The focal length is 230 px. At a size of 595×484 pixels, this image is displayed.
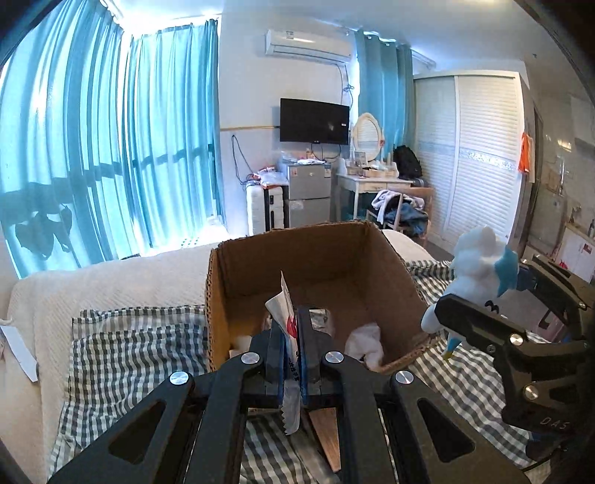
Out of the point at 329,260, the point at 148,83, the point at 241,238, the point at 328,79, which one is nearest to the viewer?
the point at 241,238

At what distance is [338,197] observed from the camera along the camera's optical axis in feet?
7.196

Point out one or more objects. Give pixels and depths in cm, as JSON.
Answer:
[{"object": "gray-white checked cloth", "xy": [123, 346], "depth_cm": 30.7}, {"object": "bed", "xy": [93, 283], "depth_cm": 41.2}]

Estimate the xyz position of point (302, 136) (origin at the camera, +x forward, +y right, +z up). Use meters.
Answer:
(1.881, 0.119, 1.085)

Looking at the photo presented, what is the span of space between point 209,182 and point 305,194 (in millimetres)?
901

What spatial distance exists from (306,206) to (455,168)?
5.401 feet

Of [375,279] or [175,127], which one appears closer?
[375,279]

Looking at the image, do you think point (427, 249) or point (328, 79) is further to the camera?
point (427, 249)

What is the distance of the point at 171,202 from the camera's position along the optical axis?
1.909 meters

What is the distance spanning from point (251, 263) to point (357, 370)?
0.296 metres

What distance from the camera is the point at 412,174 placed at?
6.948 ft

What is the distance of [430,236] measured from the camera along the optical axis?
2.314 meters

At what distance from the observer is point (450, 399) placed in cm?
22.0

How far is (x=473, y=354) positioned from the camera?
264 mm

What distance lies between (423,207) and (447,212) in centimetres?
76.8

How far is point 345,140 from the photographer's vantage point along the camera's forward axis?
201.9 centimetres

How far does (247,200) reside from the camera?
73.09 inches

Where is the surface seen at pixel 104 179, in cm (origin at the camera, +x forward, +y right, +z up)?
(122.1, -136.8, 56.4)
